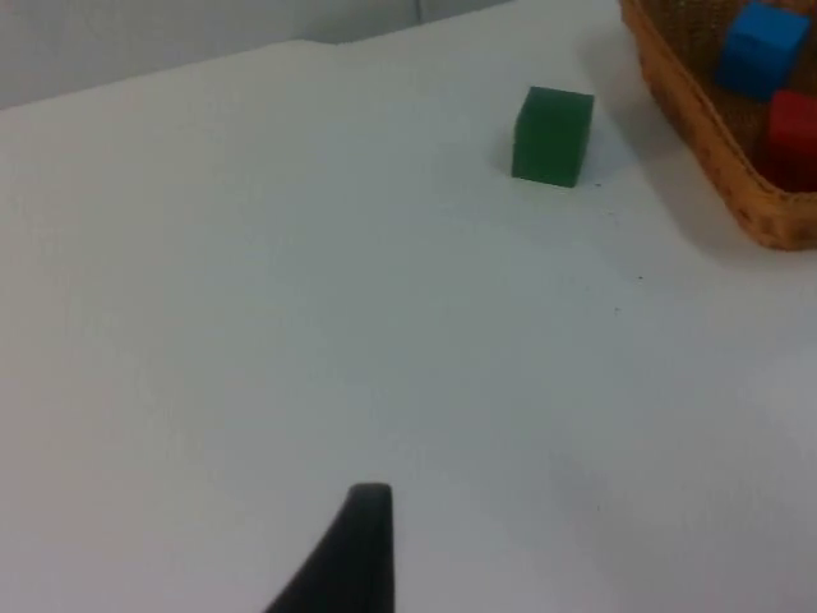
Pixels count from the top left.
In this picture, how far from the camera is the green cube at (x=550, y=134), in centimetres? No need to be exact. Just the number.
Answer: 56
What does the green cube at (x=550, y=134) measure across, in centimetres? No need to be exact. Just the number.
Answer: 5
